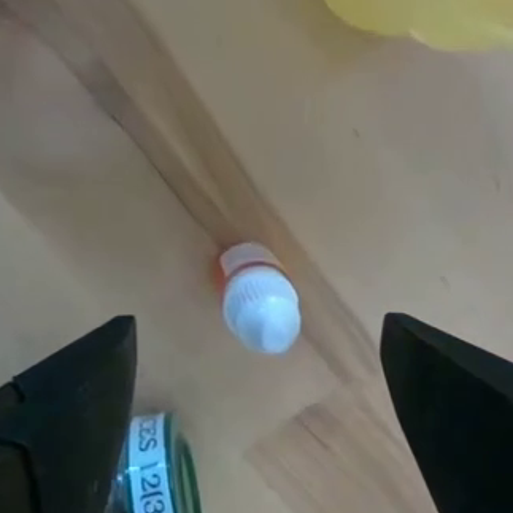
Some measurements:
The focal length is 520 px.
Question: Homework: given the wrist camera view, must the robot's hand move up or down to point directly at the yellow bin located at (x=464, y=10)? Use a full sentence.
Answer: To point straight at the yellow bin, the robot's hand shifts in its camera picture up.

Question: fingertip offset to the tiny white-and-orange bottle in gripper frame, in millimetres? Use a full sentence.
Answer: For the tool tip to get to the tiny white-and-orange bottle, move it 2 mm left, 8 mm up and 9 mm forward.

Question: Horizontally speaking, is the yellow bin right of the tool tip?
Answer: yes

